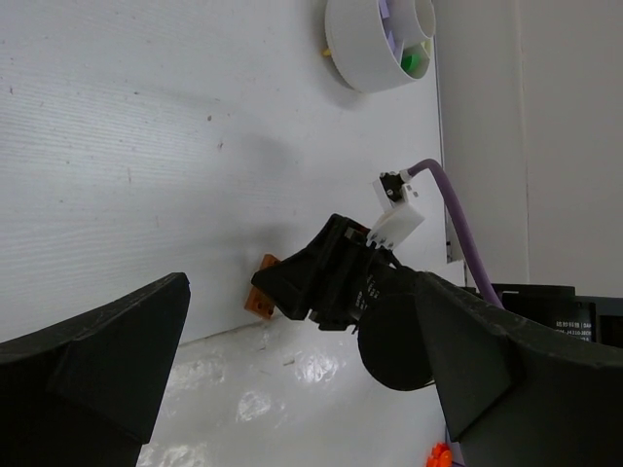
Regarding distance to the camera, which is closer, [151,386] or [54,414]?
[54,414]

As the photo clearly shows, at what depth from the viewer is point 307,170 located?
0.469 m

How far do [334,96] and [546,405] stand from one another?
0.501m

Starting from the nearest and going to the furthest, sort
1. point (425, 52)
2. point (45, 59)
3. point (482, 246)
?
point (45, 59), point (425, 52), point (482, 246)

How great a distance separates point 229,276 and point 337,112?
27.9cm

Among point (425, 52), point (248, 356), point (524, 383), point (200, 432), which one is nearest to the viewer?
point (524, 383)

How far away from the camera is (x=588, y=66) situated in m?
0.693

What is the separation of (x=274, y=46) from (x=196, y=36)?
0.345ft

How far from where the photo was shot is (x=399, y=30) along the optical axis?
18.11 inches

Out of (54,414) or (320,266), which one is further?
(320,266)

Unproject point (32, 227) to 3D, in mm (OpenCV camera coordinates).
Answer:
(-191, -8, 255)

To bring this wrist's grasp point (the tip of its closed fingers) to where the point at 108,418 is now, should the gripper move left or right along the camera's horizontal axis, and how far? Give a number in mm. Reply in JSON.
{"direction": "left", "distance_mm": 46}

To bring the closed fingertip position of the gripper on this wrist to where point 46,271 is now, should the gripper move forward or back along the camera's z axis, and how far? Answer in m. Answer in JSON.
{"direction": "forward", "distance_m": 0.111}

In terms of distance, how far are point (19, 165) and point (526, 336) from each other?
0.303m

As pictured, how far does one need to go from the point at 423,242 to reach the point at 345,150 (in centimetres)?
27.9

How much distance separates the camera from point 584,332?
0.805ft

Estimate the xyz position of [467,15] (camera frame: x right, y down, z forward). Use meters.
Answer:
(0.335, -0.490, 0.823)

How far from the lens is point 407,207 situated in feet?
1.086

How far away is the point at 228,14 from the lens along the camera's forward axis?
383mm

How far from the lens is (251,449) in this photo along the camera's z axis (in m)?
0.389

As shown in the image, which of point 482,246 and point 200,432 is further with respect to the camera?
point 482,246

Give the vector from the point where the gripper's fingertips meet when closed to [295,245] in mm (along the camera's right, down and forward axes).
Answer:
(-16, -8, 301)

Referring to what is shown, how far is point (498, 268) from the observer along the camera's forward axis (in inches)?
32.17

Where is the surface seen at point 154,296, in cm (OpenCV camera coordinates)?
(-5.2, 1.8, 12.2)

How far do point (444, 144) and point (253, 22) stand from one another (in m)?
0.591

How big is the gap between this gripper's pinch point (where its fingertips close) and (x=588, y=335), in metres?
0.213

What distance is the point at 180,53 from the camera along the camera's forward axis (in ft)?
1.123
